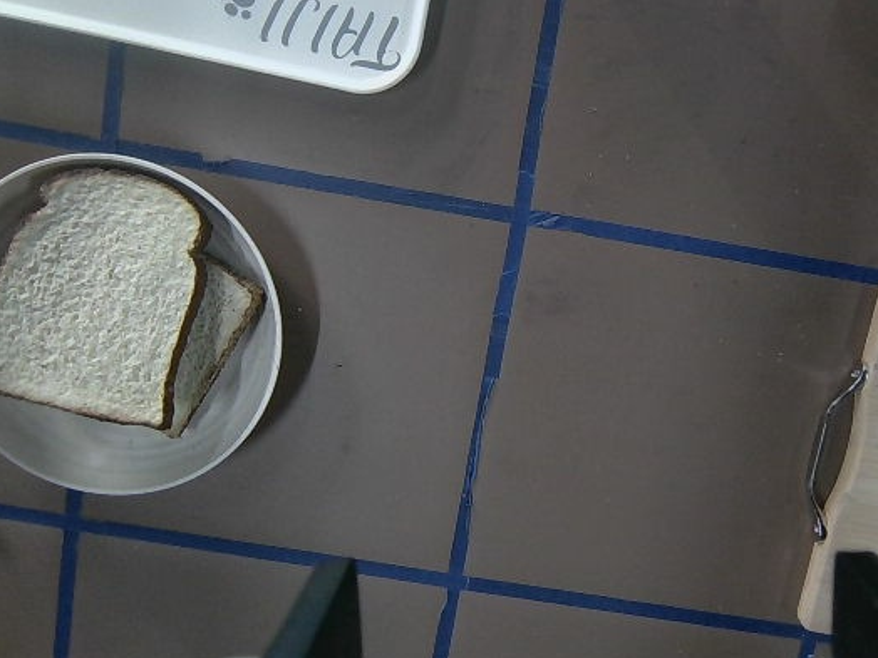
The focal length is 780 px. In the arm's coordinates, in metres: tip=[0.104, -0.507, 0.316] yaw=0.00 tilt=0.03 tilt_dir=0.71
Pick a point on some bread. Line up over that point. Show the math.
Bread: pixel (99, 283)
Spot straight below the gripper: (541, 337)
Error right in the picture ≈ -0.248 m
Error up in the picture ≈ 0.044 m
Picture right, in the arm's axes = (cos(yaw), sin(yaw)) = (cos(0.00), sin(0.00)) = (1.000, 0.000)
Picture up, in the arm's axes = (-sin(yaw), cos(yaw)) = (0.000, 1.000)
Move = error right · picture right + error up · picture up = -0.248 · (1.000, 0.000) + 0.044 · (0.000, 1.000) = (-0.248, 0.044) m
New position = tip + move = (0.104, -0.507) + (-0.248, 0.044) = (-0.144, -0.463) m
Length of the move = √((-0.248)² + 0.044²) = 0.252 m
Already lined up (within 0.02 m)? 0.252 ≥ 0.02, so no
